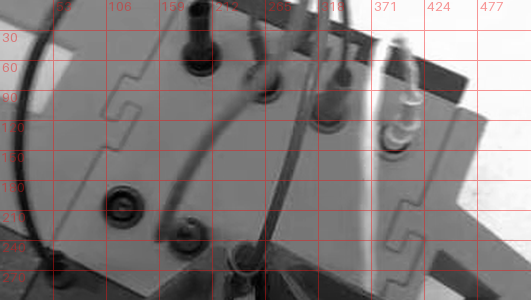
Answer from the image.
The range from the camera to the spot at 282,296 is 11 centimetres.
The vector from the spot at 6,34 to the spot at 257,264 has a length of 13 centimetres.
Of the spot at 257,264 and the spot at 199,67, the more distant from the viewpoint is the spot at 199,67.
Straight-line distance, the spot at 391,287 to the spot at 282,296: 9 centimetres.
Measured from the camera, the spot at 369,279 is 19 centimetres away.
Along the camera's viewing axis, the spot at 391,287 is 19 centimetres out.
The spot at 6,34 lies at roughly 20 centimetres from the camera.
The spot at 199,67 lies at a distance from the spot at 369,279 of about 9 centimetres.
